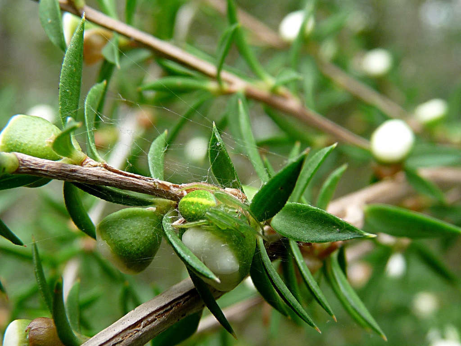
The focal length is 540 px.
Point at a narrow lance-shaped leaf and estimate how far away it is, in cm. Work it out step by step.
Position in the image: (71, 76)
Opposite edges: (63, 126), (83, 15)
Apparent size = √((83 - 63)² + (126 - 15)²) = 113 px
Actual size ≈ 1.1 cm
Distance from the camera = focal length · actual size / apparent size = 540 · 1.1 / 113 = 5.3 cm
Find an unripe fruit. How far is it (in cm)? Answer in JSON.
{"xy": [223, 253], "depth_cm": 4.9}
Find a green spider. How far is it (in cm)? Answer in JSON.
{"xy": [215, 212], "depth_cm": 4.6}
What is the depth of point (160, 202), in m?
0.052
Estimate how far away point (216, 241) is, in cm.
4.9
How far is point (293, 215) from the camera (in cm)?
5.2
